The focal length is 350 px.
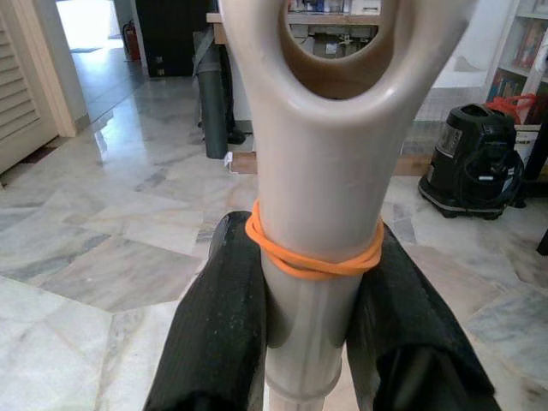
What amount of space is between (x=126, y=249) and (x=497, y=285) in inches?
50.49

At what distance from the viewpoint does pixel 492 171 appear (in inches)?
52.43

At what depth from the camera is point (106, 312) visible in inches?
40.38

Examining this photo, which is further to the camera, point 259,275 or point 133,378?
point 133,378

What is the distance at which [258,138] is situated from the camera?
0.059m

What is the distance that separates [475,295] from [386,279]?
1.217 meters

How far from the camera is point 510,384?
0.852 metres

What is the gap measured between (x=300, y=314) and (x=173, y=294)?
43.33 inches

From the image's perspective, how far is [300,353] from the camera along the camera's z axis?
0.078m

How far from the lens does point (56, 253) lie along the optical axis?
4.105 ft

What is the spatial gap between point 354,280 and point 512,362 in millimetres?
1100

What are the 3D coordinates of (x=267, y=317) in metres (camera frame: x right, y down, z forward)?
(-0.002, 0.025, 0.075)

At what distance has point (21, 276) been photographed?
3.771 ft

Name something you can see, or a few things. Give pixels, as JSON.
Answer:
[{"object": "orange rubber band", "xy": [326, 268]}]

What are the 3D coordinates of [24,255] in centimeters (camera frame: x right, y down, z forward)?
(-90.7, 19.3, 124.2)

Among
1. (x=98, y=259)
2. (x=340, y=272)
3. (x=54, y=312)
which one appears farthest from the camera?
(x=98, y=259)

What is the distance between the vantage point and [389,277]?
0.239 feet

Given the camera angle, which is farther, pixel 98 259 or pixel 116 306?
pixel 98 259
